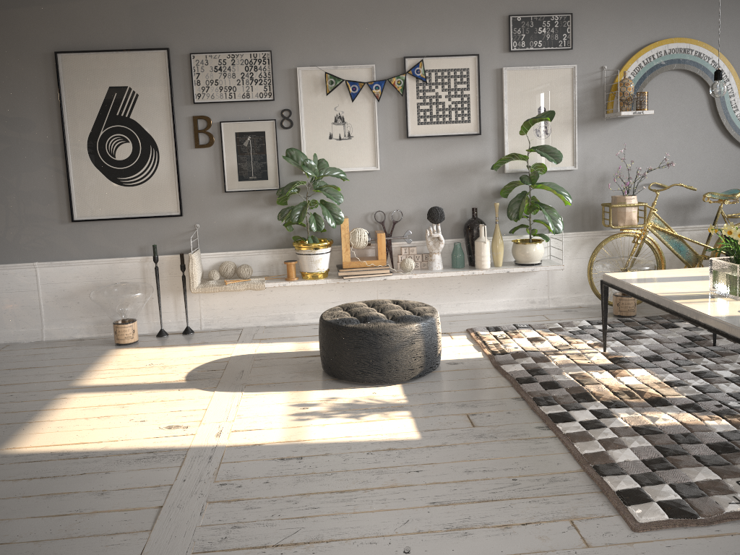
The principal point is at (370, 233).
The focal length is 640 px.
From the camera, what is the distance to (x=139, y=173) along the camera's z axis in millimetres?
4758

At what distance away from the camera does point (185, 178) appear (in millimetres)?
4809

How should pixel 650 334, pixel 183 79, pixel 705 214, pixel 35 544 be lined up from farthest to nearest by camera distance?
pixel 705 214 > pixel 183 79 > pixel 650 334 > pixel 35 544

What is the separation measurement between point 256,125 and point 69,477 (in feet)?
9.29

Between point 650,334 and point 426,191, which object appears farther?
point 426,191

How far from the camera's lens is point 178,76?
186 inches

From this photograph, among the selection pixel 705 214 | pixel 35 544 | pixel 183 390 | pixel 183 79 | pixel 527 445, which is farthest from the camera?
pixel 705 214

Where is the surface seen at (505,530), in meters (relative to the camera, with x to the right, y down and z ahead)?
(0.45, 0.99, 2.14)

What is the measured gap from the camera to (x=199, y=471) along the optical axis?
265 centimetres

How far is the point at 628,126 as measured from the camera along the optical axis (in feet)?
16.5

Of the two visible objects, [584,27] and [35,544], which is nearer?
[35,544]

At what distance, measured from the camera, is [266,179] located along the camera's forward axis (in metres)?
4.84

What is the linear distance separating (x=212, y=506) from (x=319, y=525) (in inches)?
17.2

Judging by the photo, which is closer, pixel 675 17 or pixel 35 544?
pixel 35 544

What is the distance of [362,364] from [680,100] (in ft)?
11.2

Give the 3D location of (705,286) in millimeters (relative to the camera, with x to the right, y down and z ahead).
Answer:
(1755, 276, 3342)

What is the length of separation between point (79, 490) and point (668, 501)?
87.0 inches

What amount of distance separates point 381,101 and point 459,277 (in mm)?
1501

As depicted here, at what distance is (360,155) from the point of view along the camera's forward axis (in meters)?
4.87

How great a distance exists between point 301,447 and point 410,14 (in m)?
3.31

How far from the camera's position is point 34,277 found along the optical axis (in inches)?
189

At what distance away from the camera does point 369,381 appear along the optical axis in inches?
139

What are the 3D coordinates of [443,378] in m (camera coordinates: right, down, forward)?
(0.42, 0.82, 3.62)
